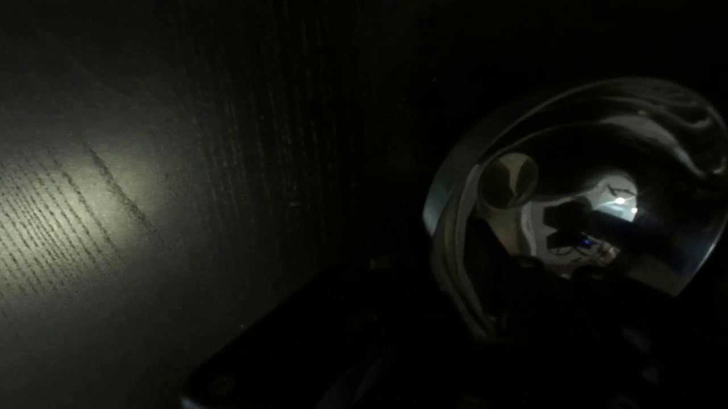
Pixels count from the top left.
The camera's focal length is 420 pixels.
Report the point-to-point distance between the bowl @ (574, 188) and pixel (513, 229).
Roughly 3.1 cm.

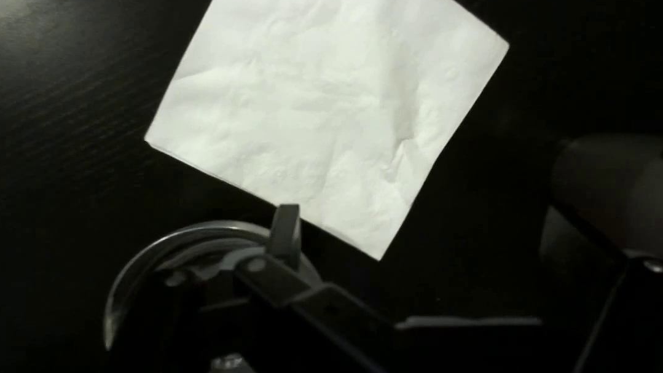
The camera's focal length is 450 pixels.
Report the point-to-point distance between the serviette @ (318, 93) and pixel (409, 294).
Roughly 15.1 cm.

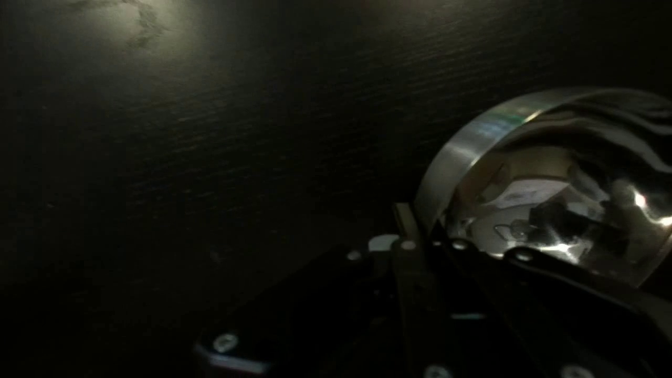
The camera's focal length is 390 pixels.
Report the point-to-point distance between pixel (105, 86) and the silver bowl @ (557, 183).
Roughly 26.1 cm.

